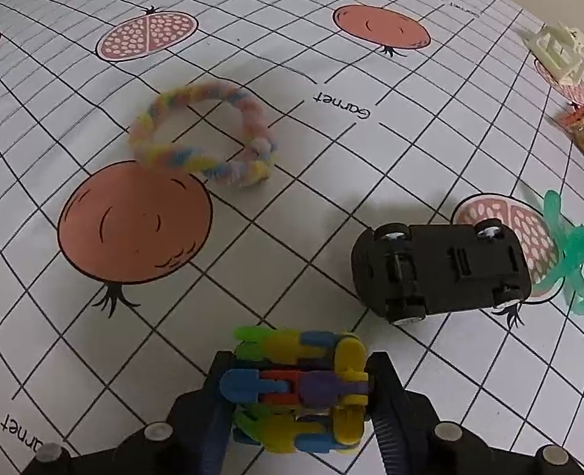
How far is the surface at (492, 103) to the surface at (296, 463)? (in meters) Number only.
0.235
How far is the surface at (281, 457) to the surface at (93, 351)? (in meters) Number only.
0.082
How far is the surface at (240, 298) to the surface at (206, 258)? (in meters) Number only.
0.022
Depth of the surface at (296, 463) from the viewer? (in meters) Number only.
0.114
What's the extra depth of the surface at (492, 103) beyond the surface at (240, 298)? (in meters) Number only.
0.070
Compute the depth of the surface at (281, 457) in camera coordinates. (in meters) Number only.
0.114
